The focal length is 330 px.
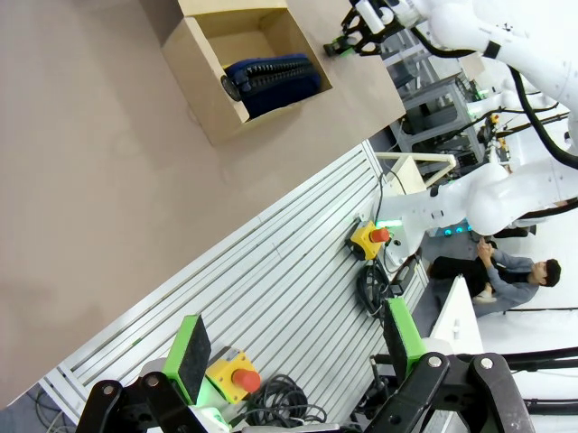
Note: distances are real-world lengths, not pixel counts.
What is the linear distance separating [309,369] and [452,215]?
1.750 feet

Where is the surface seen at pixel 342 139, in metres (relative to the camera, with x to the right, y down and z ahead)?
(0.115, -0.180, 0.698)

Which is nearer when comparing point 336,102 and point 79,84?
point 79,84

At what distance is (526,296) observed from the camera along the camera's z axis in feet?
6.751

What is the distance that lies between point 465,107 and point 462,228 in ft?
3.676

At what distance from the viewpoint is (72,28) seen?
33.8 cm

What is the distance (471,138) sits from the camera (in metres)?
2.042

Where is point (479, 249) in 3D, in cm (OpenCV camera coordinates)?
(147.6, 21.9, 227.3)

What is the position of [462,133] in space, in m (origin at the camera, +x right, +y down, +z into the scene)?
(1.294, -0.664, 2.172)

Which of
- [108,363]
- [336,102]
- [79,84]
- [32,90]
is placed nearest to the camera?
[32,90]

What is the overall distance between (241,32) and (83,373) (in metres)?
0.663

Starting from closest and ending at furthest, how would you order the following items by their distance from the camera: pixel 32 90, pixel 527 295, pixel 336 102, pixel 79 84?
pixel 32 90 < pixel 79 84 < pixel 336 102 < pixel 527 295

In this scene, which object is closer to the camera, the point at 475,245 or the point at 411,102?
the point at 411,102

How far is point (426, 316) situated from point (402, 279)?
1.813 metres

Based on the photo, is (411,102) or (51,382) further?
(411,102)

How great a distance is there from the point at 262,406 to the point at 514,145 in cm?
257.0

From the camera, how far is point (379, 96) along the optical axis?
0.856 meters

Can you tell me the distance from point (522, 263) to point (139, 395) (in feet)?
9.125

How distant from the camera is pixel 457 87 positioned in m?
2.038

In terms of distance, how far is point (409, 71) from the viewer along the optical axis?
240.2 cm

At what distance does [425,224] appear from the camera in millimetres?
854

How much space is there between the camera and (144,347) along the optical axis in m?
0.494

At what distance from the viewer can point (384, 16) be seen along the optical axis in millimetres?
573
